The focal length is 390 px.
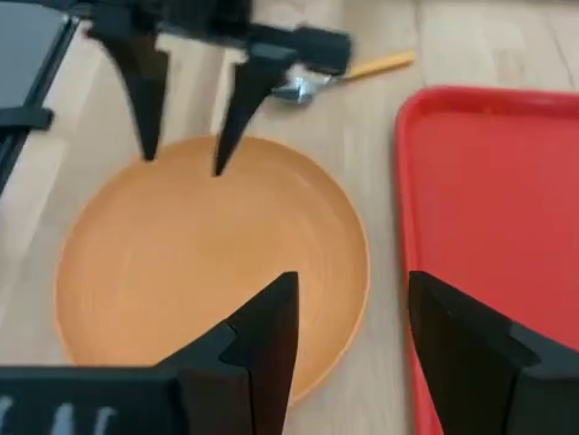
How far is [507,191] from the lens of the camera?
0.369m

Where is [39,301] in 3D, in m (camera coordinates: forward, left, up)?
(0.329, 0.204, -0.069)

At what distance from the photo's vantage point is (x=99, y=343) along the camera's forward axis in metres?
0.305

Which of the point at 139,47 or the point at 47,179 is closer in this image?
the point at 139,47

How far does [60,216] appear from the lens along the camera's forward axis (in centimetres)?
36.4

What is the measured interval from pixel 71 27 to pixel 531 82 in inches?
21.53

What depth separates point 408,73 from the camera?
442mm

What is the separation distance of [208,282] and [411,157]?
0.229 metres

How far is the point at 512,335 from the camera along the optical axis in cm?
6.5

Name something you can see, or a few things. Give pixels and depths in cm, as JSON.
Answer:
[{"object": "spoon", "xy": [379, 65], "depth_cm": 43.8}]

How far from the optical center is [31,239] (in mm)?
354

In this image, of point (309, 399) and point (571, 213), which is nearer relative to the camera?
point (309, 399)

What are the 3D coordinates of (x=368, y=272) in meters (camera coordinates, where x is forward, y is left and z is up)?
(0.304, -0.063, -0.043)

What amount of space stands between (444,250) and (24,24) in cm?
54.2

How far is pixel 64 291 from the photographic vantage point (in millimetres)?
303

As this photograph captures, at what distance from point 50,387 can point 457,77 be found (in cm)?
48.9

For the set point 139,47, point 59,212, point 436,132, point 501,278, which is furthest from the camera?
point 436,132

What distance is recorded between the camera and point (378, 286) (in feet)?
1.082
